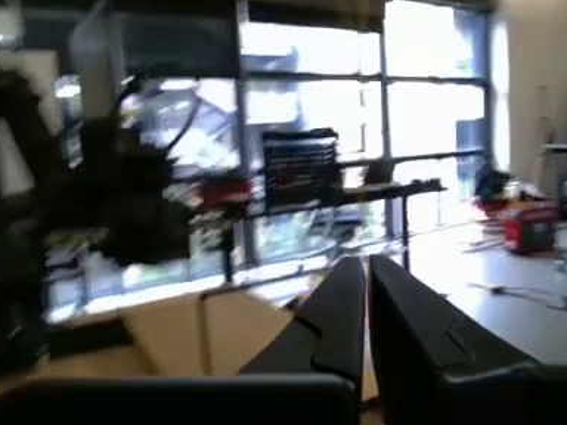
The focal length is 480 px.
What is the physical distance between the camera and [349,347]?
2.52 inches

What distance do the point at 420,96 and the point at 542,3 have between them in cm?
169.5

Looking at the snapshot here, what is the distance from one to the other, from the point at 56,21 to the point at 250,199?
5.500ft

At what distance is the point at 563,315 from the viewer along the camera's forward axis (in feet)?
9.18

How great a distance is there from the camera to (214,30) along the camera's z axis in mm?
3532

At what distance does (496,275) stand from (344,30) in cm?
238.5

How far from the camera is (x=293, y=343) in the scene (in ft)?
0.22

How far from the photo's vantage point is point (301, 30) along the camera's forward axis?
3.88 meters

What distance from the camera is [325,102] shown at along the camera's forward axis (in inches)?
161.99

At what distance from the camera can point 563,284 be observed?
331.8 cm

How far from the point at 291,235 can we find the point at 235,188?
1136 millimetres

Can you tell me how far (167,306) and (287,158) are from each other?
73.63 inches

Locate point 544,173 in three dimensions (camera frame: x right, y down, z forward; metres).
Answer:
(2.890, -0.431, 5.059)

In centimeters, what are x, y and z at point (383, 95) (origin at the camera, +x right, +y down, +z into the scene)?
(93.1, -109.1, 434.8)

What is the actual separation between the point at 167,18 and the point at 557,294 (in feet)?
10.81

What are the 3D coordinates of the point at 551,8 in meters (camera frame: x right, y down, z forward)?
(2.811, -2.146, 4.703)

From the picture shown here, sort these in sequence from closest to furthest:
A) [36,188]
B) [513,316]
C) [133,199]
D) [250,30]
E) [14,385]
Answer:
[133,199], [36,188], [14,385], [513,316], [250,30]

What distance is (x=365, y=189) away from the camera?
2969 mm

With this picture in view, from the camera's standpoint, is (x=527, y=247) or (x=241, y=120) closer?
(x=241, y=120)

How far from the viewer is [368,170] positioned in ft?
10.92

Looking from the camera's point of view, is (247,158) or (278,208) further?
(247,158)

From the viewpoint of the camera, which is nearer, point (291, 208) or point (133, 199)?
point (133, 199)

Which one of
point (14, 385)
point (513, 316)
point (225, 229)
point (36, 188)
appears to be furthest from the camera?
point (513, 316)
